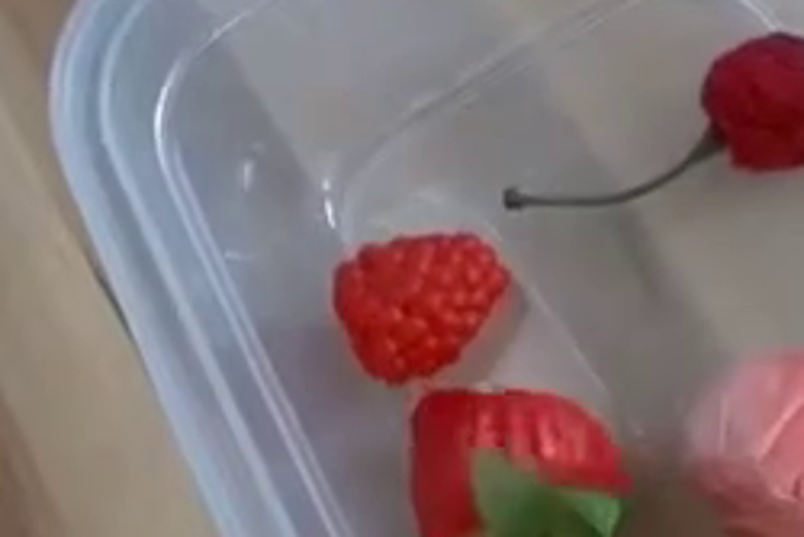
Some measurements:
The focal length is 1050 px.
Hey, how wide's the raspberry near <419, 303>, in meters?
0.027 meters
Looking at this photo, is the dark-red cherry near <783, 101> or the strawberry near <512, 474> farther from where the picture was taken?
the dark-red cherry
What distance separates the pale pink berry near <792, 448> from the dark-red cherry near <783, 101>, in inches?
2.1 inches
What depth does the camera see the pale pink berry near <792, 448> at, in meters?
0.144 meters
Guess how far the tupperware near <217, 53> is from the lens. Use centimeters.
14.7 centimeters
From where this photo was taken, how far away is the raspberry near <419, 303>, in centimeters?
16.3 centimeters
